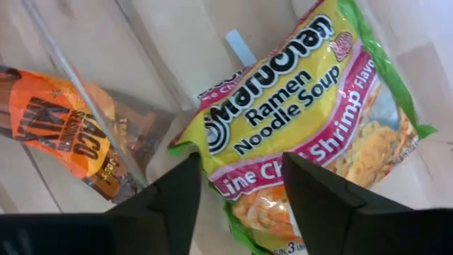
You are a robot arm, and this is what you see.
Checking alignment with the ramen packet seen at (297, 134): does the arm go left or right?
right
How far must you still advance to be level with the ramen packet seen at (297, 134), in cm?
1.3
